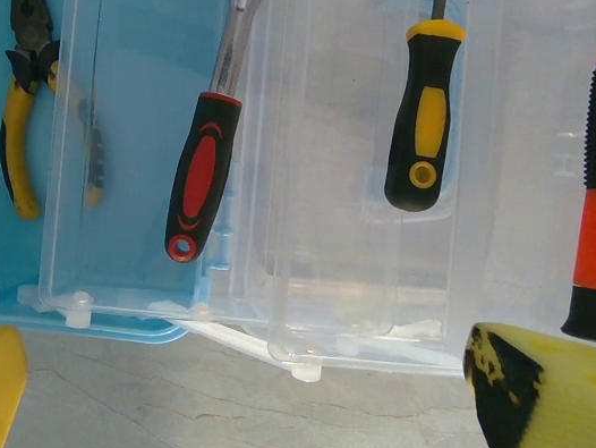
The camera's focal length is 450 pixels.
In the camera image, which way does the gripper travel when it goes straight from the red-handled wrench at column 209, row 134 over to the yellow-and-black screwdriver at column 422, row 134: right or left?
right
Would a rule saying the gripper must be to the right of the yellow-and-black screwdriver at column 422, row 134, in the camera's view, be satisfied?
no
